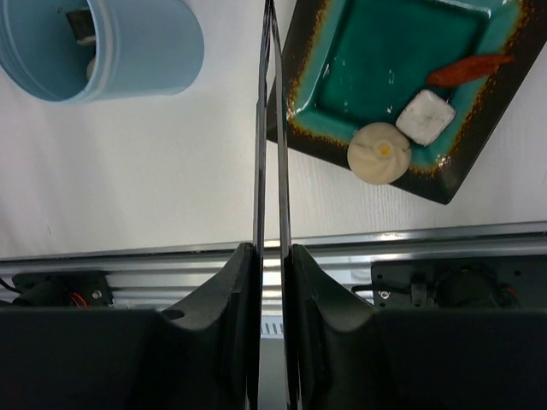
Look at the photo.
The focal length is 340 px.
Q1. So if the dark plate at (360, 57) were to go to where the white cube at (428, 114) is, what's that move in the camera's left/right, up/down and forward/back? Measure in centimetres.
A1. 5.6 cm to the right, 6.0 cm down, 2.0 cm back.

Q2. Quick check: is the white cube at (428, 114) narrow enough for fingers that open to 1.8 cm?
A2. No.

